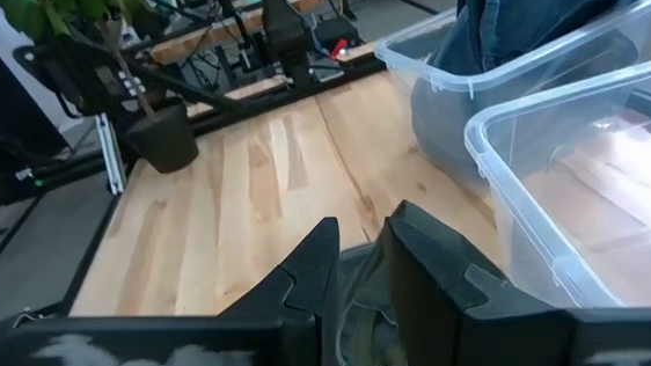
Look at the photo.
Is it pixel (321, 80) or pixel (132, 249) that's closer to the camera?
Pixel (132, 249)
Using depth, how far is pixel (92, 37) from pixel (321, 80)? (Unit: m)
0.384 meters
What's the camera's distance to pixel (92, 37)? (Unit: m)
0.546 meters
Tell me how far into the scene pixel (397, 11) sits, measured from the camera. (Unit: m)
3.865 meters
Distance, pixel (397, 11) to pixel (61, 265)? (Unit: m)
3.611 meters
